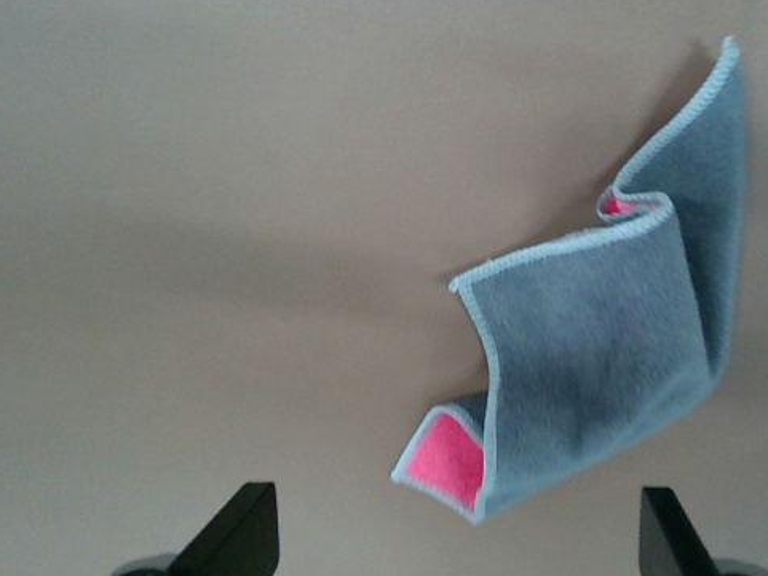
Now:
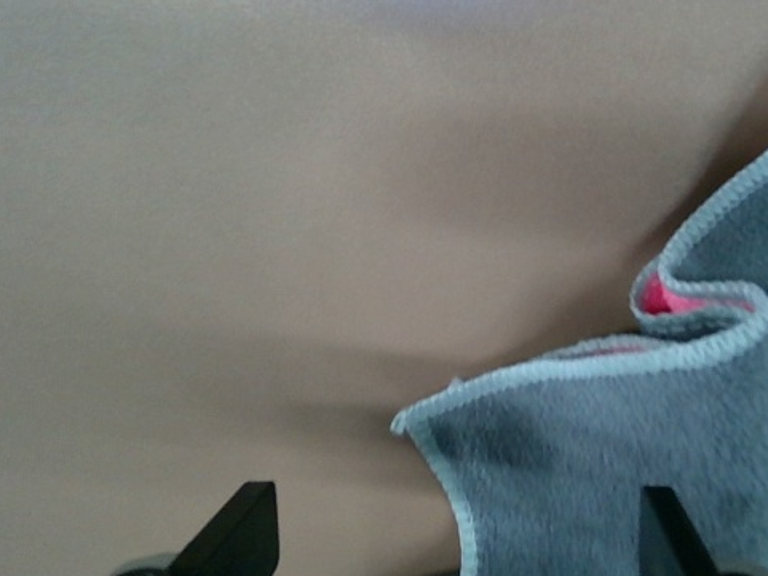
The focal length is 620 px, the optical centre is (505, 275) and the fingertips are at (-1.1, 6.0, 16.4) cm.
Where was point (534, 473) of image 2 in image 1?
[536, 319]
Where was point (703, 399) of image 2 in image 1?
[633, 257]
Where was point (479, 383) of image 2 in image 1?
[504, 260]
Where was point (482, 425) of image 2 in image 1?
[505, 289]
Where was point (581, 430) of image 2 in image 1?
[566, 287]
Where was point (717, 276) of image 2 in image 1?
[648, 193]
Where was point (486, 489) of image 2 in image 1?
[506, 331]
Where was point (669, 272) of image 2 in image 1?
[619, 189]
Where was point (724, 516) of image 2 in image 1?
[645, 327]
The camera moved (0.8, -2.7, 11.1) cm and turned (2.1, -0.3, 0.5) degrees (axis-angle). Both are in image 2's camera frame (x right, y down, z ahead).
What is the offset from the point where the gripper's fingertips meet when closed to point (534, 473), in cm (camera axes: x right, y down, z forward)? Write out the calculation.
Same point in image 1: (536, 319)
Lens distortion: small
Without the rotation = (536, 319) rotated by (-2.1, 0.3, -0.5) degrees = (540, 342)
Parallax in y = 342 - 473 = -131 px
Pixels from centre = 342 - 275 = 67 px
Depth = (focal length * move down - pixels from centre * move ahead) / parallax = (620 * (-2.7) - 67 * 11.1) / (-131) = (-1674 - 743.7) / (-131) = -2417.7 / (-131) = 18.5 cm
Right of the camera = (x - centre x) * depth / focal length = (534 - 505) * 18.5 / 620 = 0.9 cm
Down from the camera = (y - centre y) * depth / focal length = (473 - 275) * 18.5 / 620 = 5.9 cm
Offset = (right, down, depth) - fingertips = (0.9, 5.9, 18.5) - (-1.1, 6.0, 16.4) = (2.0, -0.1, 2.1) cm
Is that point where the fingertips would close? no
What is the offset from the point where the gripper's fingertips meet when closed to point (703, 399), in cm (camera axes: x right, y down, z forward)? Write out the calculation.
Same point in image 1: (633, 257)
Lens distortion: small
Without the rotation = (633, 257) rotated by (-2.1, 0.3, -0.5) degrees = (636, 279)
Parallax in y = 279 - 399 = -120 px
Pixels from centre = 279 - 275 = 4 px
Depth = (focal length * move down - pixels from centre * move ahead) / parallax = (620 * (-2.7) - 4 * 11.1) / (-120) = (-1674 - 44.4) / (-120) = -1718.4 / (-120) = 14.3 cm
Right of the camera = (x - centre x) * depth / focal length = (703 - 505) * 14.3 / 620 = 4.6 cm
Down from the camera = (y - centre y) * depth / focal length = (399 - 275) * 14.3 / 620 = 2.9 cm
Offset = (right, down, depth) - fingertips = (4.6, 2.9, 14.3) - (-1.1, 6.0, 16.4) = (5.7, -3.1, -2.1) cm
Is that point where the fingertips would close? no
